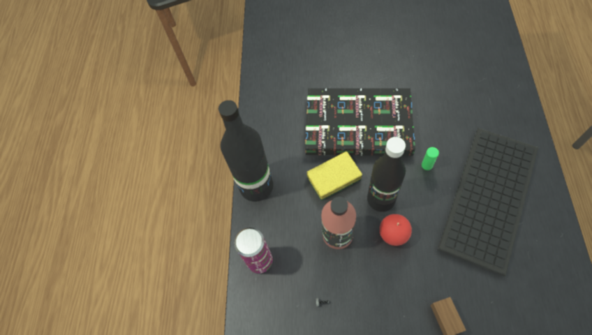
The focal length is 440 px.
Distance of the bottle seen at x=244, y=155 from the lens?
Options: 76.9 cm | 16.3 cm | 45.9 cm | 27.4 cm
76.9 cm
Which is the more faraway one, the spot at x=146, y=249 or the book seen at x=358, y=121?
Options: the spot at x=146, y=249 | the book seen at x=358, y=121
the spot at x=146, y=249
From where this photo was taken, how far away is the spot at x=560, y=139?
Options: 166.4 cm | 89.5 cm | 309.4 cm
166.4 cm
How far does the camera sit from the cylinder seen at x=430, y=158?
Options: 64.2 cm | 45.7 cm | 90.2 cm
90.2 cm
